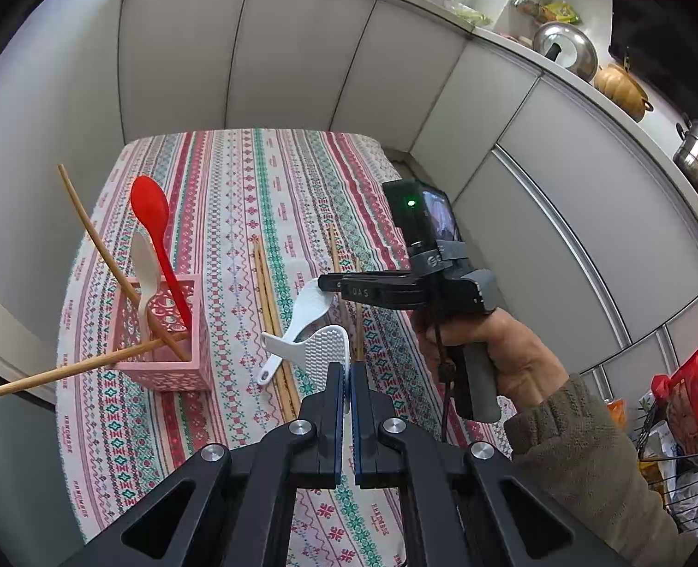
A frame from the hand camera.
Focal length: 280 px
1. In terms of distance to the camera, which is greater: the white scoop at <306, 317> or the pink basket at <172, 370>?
white scoop
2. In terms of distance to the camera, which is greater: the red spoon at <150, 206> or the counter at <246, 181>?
counter
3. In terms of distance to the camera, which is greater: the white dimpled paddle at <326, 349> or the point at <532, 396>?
point at <532, 396>
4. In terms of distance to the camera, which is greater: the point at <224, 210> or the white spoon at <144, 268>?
point at <224, 210>
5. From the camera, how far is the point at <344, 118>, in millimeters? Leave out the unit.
986
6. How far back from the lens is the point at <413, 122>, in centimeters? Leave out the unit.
106.9
